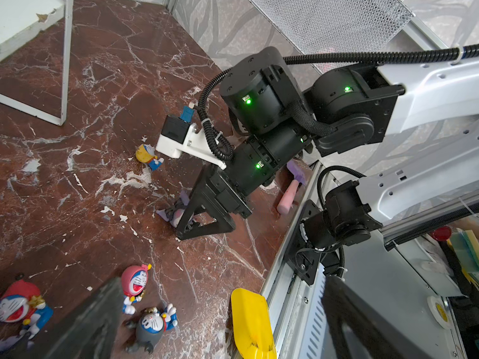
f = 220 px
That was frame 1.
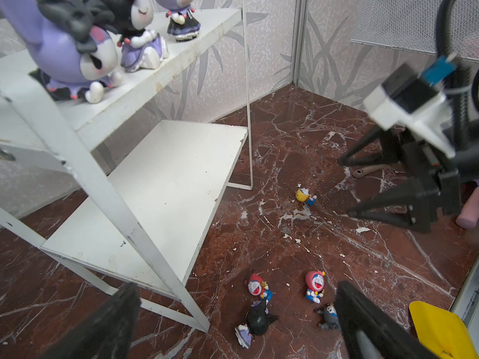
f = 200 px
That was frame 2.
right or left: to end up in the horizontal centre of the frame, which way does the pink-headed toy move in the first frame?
right

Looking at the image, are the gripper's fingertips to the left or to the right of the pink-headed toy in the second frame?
left

